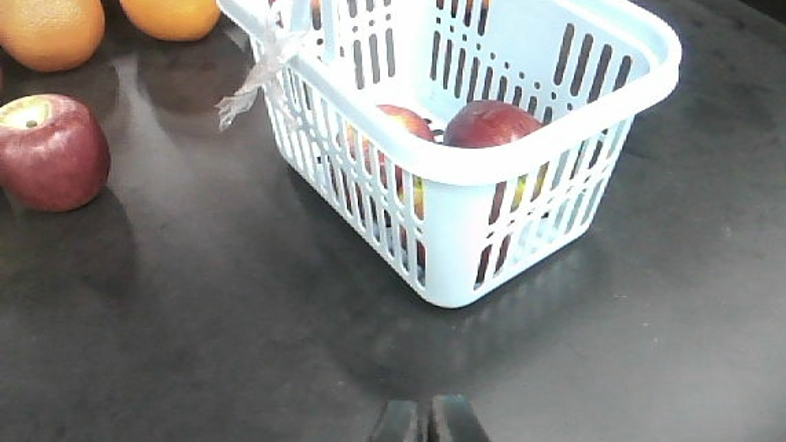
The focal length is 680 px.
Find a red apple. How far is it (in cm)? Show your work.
Location: (52, 142)
Endpoints: (55, 94), (55, 211)
Size in pixels = 211 - 94 = 117 px
Physical size ≈ 8.3 cm
Depth = focal length · physical size / size in pixels = 680 · 8.3 / 117 = 48.2 cm
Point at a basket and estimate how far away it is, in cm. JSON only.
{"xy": [555, 46], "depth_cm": 46.7}
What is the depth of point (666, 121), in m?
0.594
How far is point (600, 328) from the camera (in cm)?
44.4
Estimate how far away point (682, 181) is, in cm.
54.2
